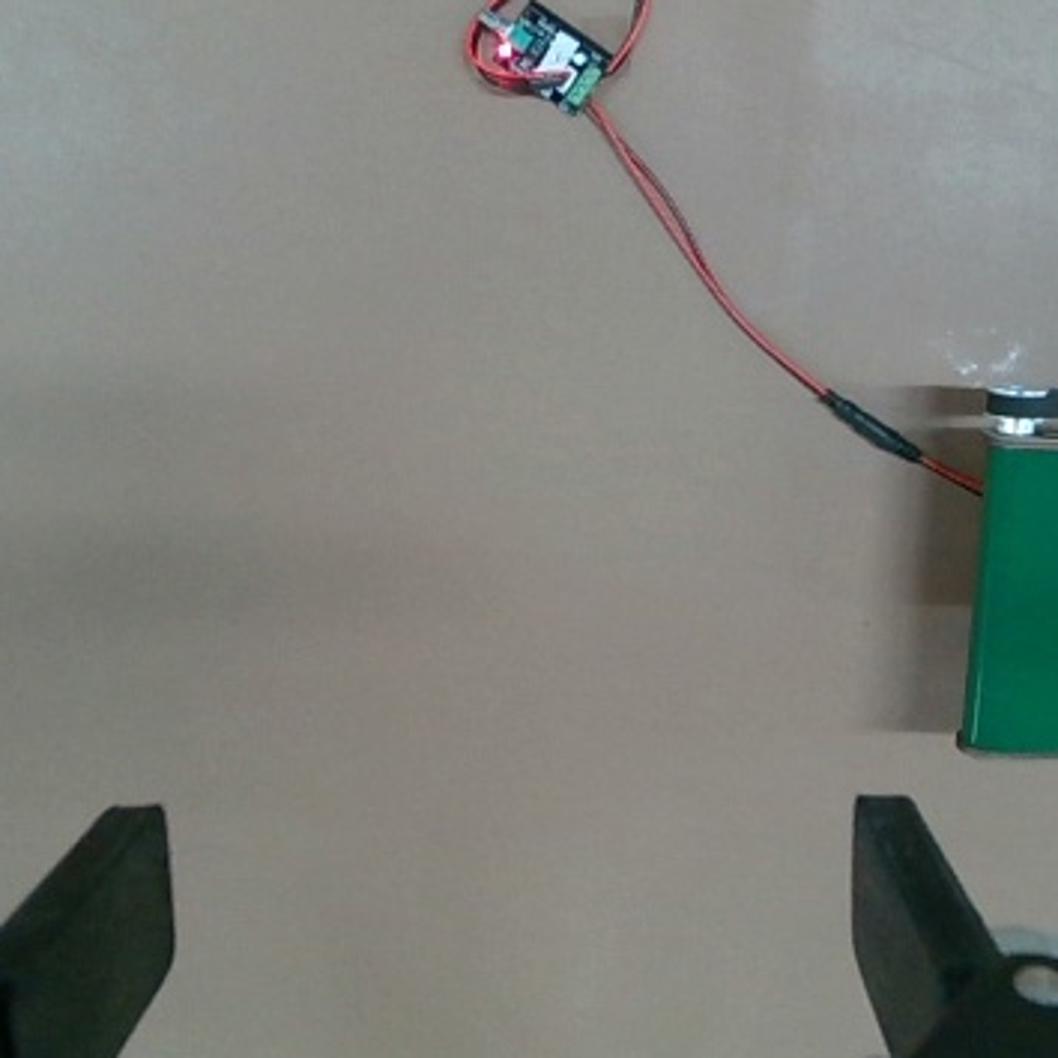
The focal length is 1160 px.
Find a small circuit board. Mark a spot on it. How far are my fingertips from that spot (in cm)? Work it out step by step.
Where the fingertips would meet: at (519, 827), depth ≈ 16.4 cm
Small circuit board: at (539, 46), depth ≈ 55.7 cm
Forward = object depth − fingertip depth = 55.7 − 16.4 = 39.3 cm
Right of the fingertips ≈ -1.5 cm
Down from the fingertips ≈ -22.7 cm
Distance = √(forward² + right² + down²) = √(39.3² + (-1.5)² + (-22.7)²) = 45.4 cm
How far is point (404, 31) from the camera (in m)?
0.57
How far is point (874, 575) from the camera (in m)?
0.61
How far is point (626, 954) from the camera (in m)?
0.65
